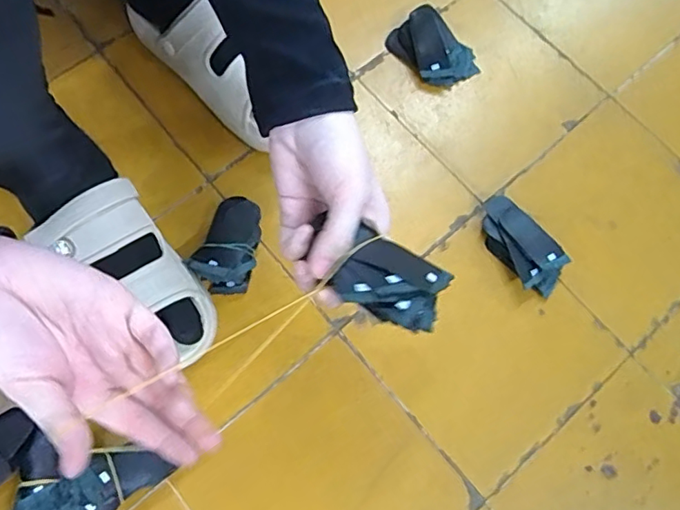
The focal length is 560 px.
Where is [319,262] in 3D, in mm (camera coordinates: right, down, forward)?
(-12, 4, 333)

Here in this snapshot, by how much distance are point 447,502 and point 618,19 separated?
55.8 centimetres

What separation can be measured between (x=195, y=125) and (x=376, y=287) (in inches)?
13.62

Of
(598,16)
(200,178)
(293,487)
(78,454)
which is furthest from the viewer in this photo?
(598,16)

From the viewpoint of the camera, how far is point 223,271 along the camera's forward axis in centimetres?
51.1

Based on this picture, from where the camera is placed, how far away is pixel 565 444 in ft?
1.678

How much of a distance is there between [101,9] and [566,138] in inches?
20.41

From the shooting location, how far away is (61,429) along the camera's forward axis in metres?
0.267

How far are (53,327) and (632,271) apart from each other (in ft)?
1.677

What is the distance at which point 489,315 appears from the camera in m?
0.548

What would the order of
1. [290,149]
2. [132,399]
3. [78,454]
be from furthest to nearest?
[290,149] > [132,399] > [78,454]

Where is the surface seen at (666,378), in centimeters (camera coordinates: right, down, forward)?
(30.9, 11.6, 53.2)

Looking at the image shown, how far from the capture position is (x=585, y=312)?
54.5cm

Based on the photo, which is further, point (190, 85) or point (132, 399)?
point (190, 85)

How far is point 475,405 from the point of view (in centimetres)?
51.9

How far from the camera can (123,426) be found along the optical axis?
0.313m

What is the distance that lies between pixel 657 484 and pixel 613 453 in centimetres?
4.5

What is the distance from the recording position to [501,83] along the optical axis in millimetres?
614

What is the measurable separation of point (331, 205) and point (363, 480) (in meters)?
0.285

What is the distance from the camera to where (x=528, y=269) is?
532mm

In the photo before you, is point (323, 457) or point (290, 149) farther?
point (323, 457)

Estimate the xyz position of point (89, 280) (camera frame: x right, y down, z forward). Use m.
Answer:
(-0.138, 0.014, 0.303)

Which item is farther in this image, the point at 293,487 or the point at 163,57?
the point at 163,57
